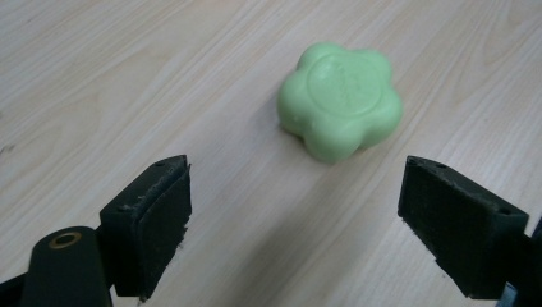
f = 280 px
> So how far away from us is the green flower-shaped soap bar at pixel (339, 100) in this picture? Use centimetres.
13.6 cm.
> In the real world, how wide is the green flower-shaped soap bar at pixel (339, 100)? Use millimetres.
60 mm.
